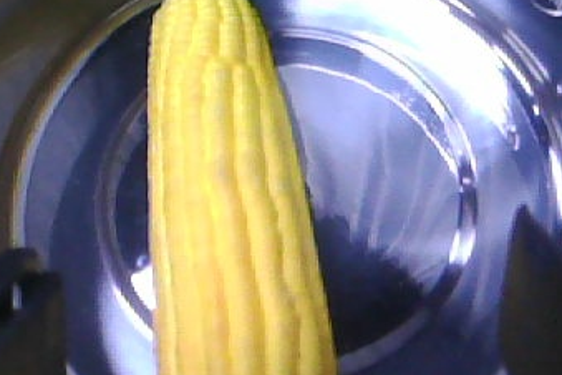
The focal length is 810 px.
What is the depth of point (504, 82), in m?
0.269
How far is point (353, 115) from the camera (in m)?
0.293
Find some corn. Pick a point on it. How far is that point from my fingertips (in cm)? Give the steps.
Where the fingertips would meet: pixel (281, 301), depth ≈ 11.7 cm
Corn: pixel (244, 349), depth ≈ 20.5 cm
Ahead = object depth - fingertip depth = 20.5 - 11.7 = 8.8 cm
Right of the fingertips ≈ -0.7 cm
Down from the fingertips ≈ 3.6 cm
Distance = √(ahead² + right² + down²) = √(8.8² + (-0.7)² + 3.6²) = 9.5 cm
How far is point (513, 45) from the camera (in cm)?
26.6
